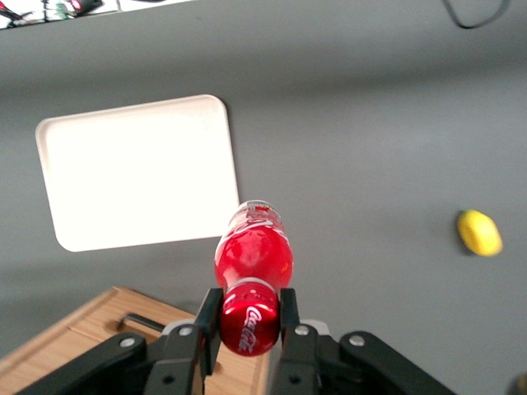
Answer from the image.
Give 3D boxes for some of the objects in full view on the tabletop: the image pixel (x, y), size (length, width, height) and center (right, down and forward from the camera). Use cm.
yellow lemon: [478, 233]; [7.8, 4.8, 5.1]; [38.1, 6.1, 56.0] cm

